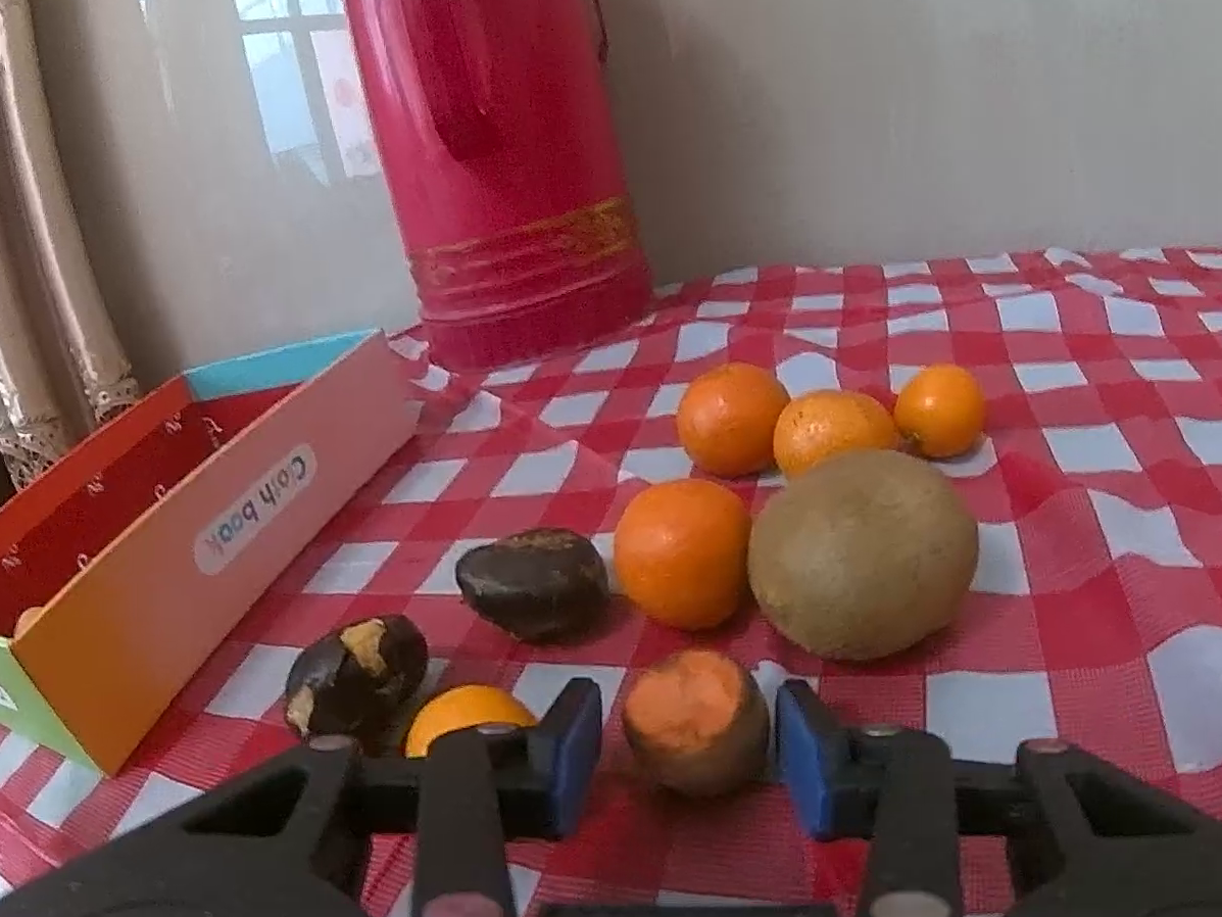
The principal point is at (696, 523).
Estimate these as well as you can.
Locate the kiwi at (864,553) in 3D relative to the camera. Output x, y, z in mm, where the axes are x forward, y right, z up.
[164, 38, -8]
